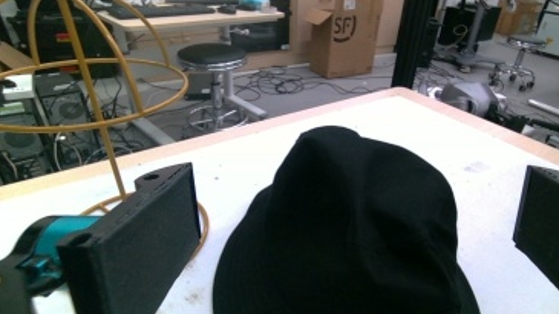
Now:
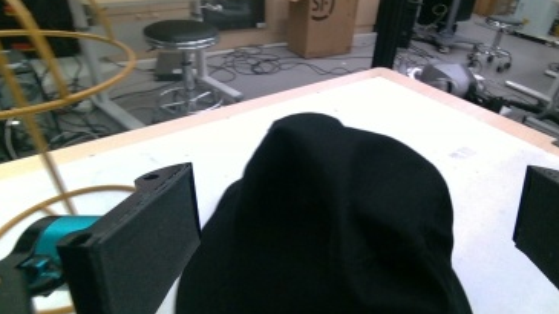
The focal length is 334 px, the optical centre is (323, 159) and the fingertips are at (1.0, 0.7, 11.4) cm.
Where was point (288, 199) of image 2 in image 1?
[312, 199]
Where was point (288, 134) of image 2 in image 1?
[313, 143]
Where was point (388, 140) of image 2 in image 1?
[399, 149]
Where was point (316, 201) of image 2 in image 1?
[336, 199]
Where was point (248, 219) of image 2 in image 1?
[278, 217]
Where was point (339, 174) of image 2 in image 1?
[356, 175]
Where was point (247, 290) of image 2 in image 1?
[276, 276]
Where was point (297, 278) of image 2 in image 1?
[320, 264]
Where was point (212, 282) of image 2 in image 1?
[245, 272]
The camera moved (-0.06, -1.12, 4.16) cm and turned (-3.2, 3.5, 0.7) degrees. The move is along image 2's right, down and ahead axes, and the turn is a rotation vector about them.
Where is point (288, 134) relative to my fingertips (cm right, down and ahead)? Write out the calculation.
In image 1: (313, 143)
Lens distortion: small, but the parallax is too slight for a reliable depth
Estimated depth ≈ 23.6 cm
Right of the camera = (x − centre x) × depth ÷ focal length = (288 − 323) × 23.6 ÷ 334 = -2.5 cm
Down from the camera = (y − centre y) × depth ÷ focal length = (134 − 159) × 23.6 ÷ 334 = -1.8 cm
Offset = (right, down, depth) − fingertips = (-2.5, -1.8, 23.6) − (1.0, 0.7, 11.4) = (-3.5, -2.5, 12.2) cm
Between the fingers? no
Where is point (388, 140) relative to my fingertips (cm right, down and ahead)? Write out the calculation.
In image 1: (399, 149)
Lens distortion: small
With the camera's turn undone = (399, 149) rotated by (3.2, -3.5, -0.7) degrees = (378, 130)
Parallax in x = 378 − 388 = -10 px
Pixels from centre = 378 − 323 = 55 px
Depth = (focal length × move right − pixels from centre × move ahead) ÷ parallax = (334 × (-0.06) − 55 × 4.16) ÷ (-10) = (-20.04 − 228.8) ÷ (-10) = -248.84 ÷ (-10) = 24.9 cm
Right of the camera = (x − centre x) × depth ÷ focal length = (388 − 323) × 24.9 ÷ 334 = 4.8 cm
Down from the camera = (y − centre y) × depth ÷ focal length = (140 − 159) × 24.9 ÷ 334 = -1.4 cm
Offset = (right, down, depth) − fingertips = (4.8, -1.4, 24.9) − (1.0, 0.7, 11.4) = (3.8, -2.1, 13.5) cm
Between the fingers? no
